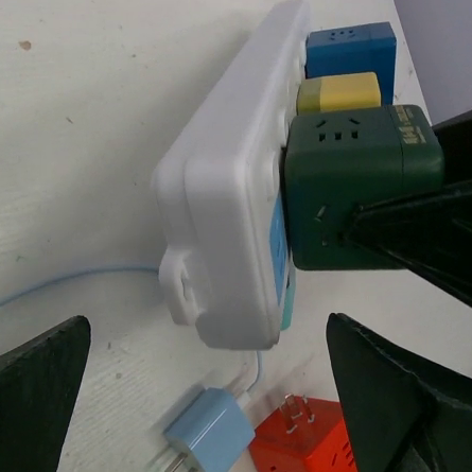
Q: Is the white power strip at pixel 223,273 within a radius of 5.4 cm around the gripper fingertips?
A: Yes
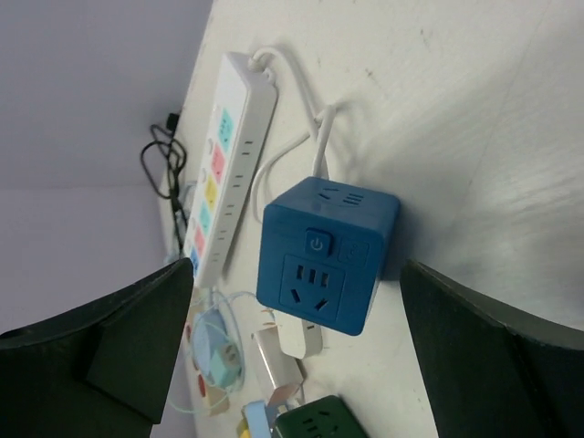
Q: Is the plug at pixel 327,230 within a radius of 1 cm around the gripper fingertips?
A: No
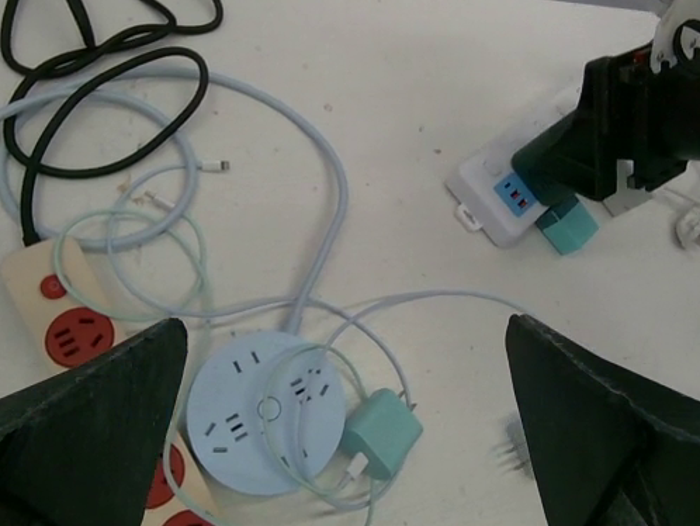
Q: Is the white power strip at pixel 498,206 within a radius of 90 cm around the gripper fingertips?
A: Yes
